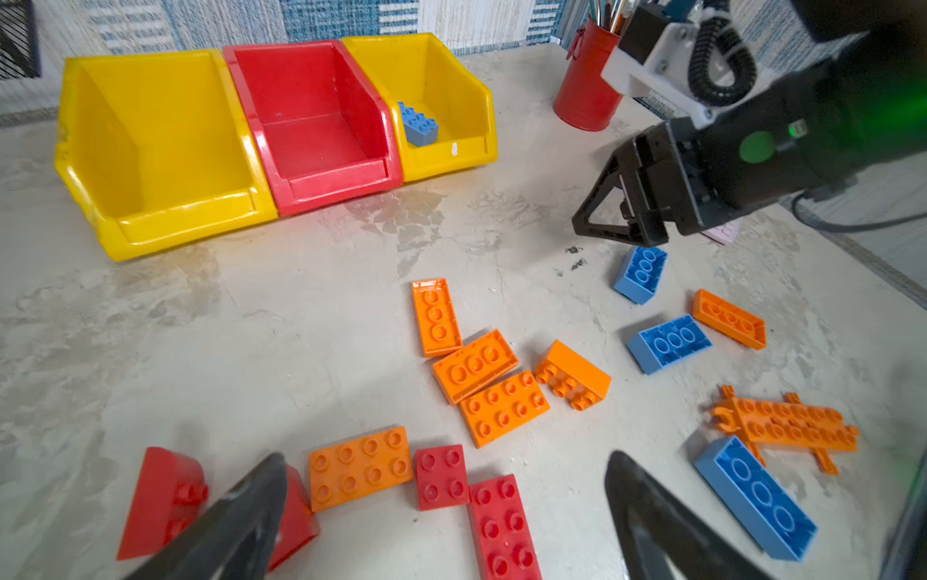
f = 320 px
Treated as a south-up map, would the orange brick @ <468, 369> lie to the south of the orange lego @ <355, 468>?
Yes
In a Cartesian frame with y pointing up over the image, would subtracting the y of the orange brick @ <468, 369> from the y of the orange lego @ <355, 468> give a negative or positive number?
Negative
